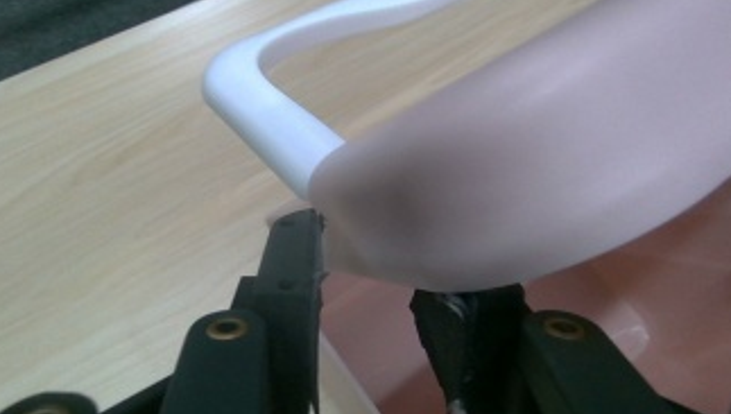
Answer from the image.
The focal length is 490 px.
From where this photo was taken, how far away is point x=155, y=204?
335 mm or so.
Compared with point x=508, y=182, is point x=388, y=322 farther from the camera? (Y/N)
Y
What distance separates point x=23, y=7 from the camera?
Estimated at 1165 mm.
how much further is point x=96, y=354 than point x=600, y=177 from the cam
My estimate is 217 mm.
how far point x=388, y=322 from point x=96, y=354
About 187 mm apart.
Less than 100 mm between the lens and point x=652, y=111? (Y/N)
Y
